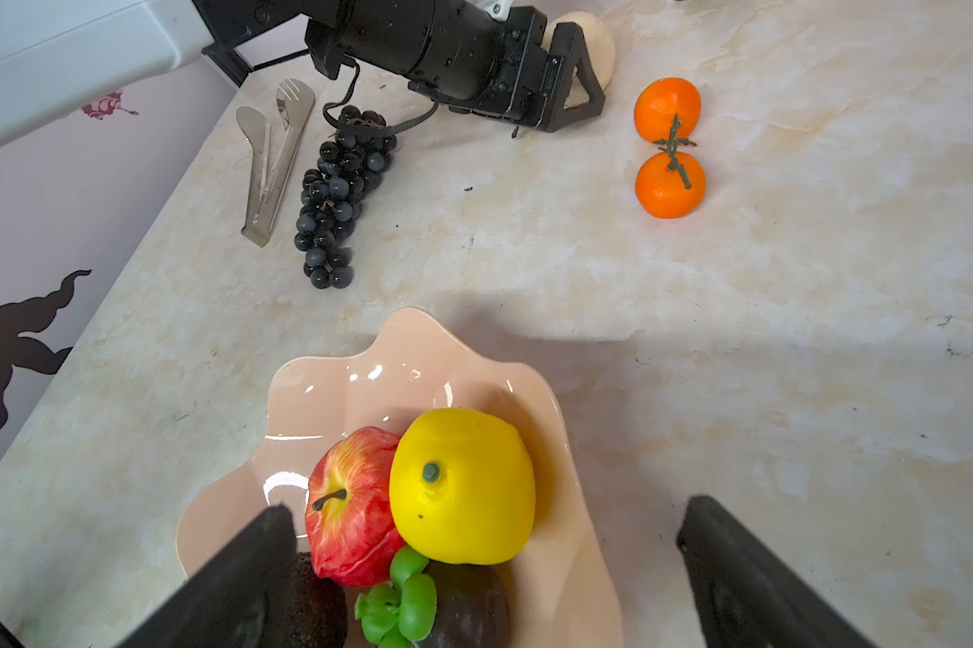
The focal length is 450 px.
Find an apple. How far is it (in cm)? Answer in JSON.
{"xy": [355, 539], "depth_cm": 21.3}
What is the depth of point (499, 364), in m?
0.240
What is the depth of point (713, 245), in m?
0.283
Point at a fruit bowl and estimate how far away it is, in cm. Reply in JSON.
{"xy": [418, 372], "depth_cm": 28.0}
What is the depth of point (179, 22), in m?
0.203
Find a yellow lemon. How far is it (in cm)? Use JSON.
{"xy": [463, 486], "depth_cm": 17.5}
